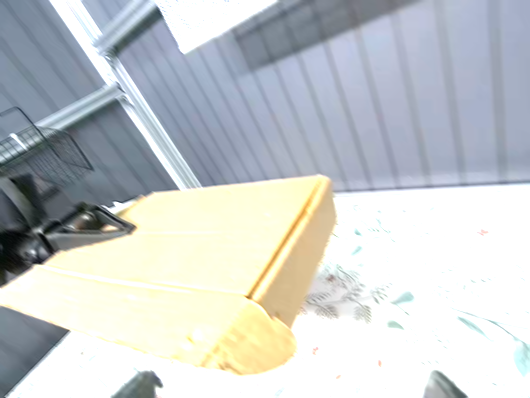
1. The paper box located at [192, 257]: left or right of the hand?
The paper box located at [192, 257]? left.
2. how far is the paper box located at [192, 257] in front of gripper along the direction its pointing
Around 14.6 centimetres forward.
